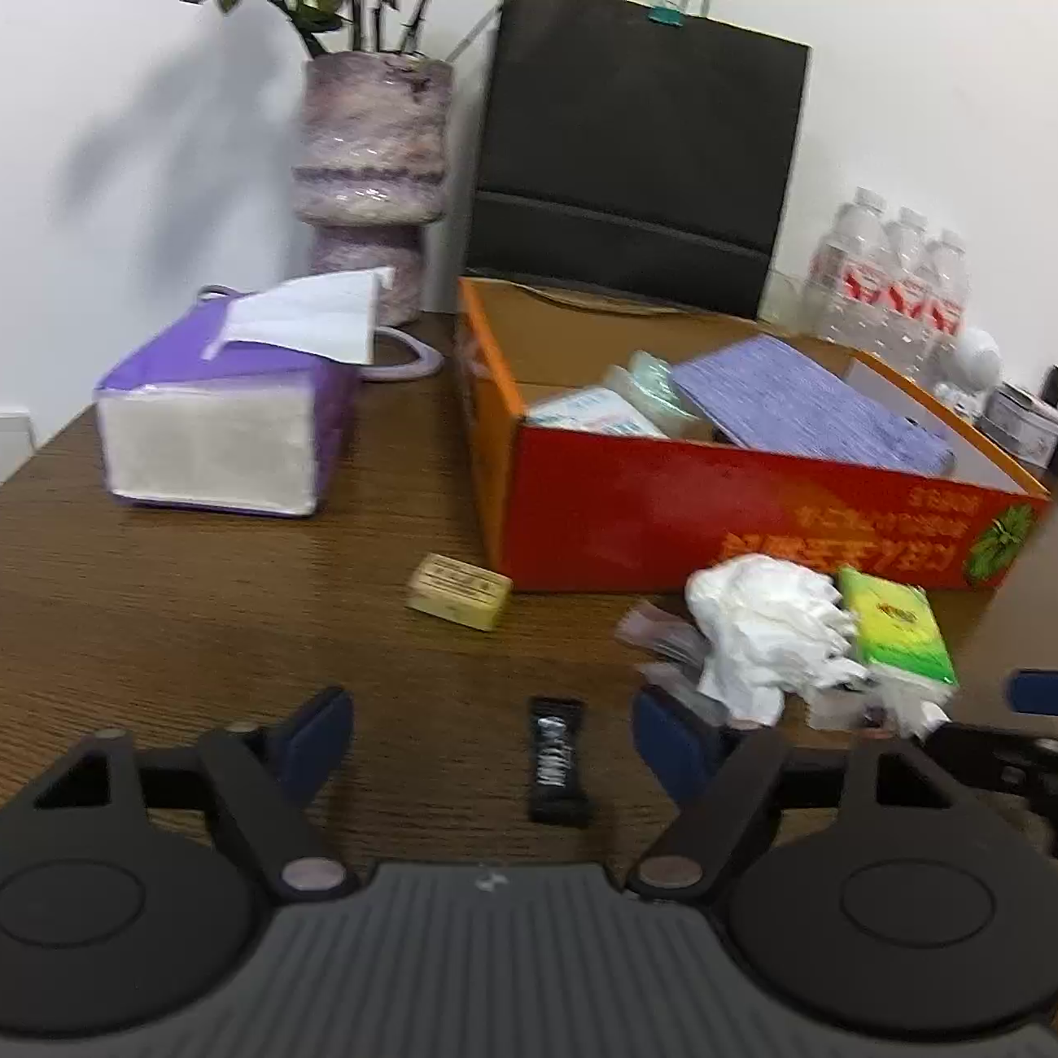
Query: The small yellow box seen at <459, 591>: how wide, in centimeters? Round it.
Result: 2 cm
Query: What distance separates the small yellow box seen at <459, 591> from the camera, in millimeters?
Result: 215 mm
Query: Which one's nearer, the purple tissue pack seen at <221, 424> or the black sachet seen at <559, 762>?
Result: the black sachet
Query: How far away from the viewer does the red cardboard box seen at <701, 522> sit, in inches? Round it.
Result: 9 in
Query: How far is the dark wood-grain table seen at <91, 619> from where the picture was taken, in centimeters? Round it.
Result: 19 cm
